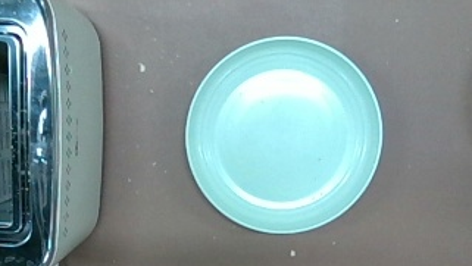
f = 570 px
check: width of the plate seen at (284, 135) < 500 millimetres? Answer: Yes
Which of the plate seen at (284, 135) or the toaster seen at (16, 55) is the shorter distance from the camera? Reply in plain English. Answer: The toaster, I think.
